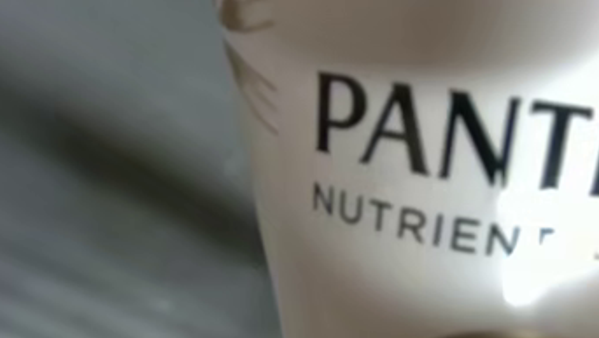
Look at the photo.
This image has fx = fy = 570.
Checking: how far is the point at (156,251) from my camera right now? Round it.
Approximately 13 centimetres.
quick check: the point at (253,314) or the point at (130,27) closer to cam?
The point at (130,27), it seems.
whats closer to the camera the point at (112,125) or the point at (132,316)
Closer: the point at (112,125)
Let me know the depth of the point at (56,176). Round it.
The depth is 13 centimetres.
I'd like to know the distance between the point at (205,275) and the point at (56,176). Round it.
4 centimetres
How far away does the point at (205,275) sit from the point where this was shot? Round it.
I'd say 14 centimetres.
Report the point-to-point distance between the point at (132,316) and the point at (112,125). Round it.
Around 5 centimetres, point to point.
